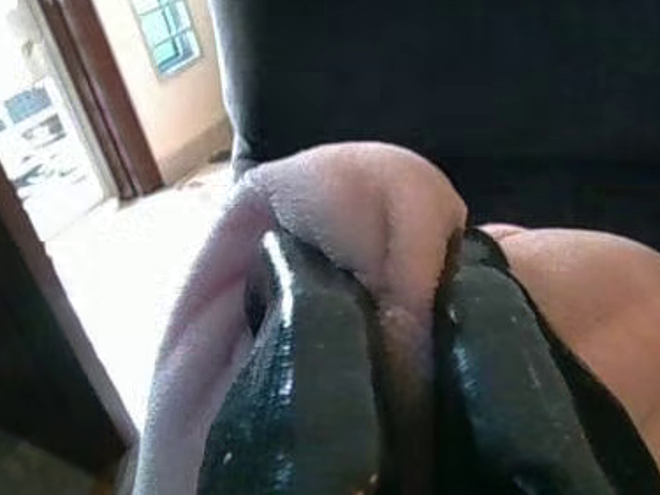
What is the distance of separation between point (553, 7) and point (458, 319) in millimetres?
333

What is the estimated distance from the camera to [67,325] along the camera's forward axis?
1.030m

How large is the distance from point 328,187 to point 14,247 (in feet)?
3.254

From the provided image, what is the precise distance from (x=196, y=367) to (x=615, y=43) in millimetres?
323

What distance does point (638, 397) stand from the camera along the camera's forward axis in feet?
0.323

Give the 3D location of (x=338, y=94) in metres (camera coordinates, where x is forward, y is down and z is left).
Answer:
(0.450, -0.098, -0.005)

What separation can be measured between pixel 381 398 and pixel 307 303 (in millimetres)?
14

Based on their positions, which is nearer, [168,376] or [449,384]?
[449,384]

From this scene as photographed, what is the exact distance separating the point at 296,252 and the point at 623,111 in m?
0.323

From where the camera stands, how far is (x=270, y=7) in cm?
47.0

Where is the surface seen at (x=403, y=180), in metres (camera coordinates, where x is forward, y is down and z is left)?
(0.085, -0.008, -0.009)

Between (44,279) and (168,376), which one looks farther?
(44,279)

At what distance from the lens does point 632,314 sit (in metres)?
0.102

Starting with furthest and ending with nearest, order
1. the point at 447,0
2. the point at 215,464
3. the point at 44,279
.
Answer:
the point at 44,279
the point at 447,0
the point at 215,464

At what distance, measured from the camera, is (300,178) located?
0.088 meters

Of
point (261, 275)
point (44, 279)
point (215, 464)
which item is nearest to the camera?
point (215, 464)

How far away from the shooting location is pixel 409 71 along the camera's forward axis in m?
0.415

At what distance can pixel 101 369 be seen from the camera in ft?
3.539

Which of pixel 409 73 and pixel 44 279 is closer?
pixel 409 73

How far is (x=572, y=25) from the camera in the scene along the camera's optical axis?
1.171 feet

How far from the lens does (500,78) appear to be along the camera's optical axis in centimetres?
38.6

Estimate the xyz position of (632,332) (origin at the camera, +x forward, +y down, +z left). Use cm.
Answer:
(10.1, 1.2, -4.3)
